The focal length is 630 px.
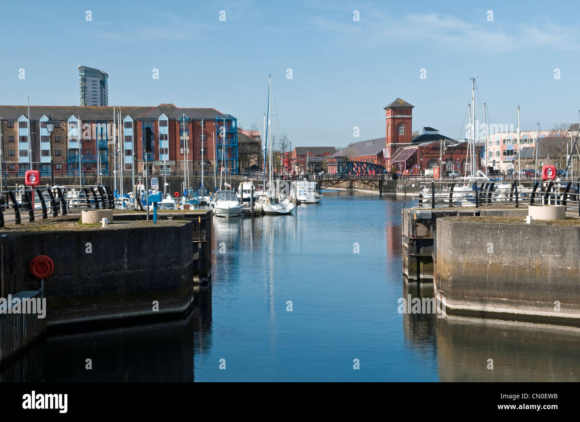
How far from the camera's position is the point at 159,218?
28.2m

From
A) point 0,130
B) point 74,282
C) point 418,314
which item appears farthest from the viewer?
point 0,130

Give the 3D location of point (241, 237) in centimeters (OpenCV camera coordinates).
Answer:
(-373, 201, 4784)

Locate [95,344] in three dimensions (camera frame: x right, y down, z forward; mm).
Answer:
(-5603, 3847, 18078)

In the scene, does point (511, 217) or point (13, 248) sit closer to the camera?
point (13, 248)

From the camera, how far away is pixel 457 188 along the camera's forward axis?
70625 millimetres

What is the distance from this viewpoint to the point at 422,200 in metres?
33.6

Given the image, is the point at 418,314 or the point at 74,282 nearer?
the point at 74,282

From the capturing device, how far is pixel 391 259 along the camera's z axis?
35.3 metres

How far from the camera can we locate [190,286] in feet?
73.0

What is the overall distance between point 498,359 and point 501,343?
1113 millimetres

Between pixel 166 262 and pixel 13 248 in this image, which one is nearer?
pixel 13 248

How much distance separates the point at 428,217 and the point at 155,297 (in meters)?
12.3

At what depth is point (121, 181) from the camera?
68.6 metres

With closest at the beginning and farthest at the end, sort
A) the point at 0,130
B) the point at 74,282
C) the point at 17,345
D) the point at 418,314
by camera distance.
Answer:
the point at 17,345 < the point at 74,282 < the point at 418,314 < the point at 0,130

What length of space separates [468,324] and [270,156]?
2187 inches

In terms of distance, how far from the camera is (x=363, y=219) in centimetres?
6241

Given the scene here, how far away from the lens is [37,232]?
18.5m

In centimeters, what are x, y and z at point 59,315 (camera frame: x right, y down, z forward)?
(-686, 312, 1867)

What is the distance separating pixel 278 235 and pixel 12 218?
2537 cm

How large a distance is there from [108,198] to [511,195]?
21390 mm

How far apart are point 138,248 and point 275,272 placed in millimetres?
12700

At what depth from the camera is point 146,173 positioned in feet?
69.8
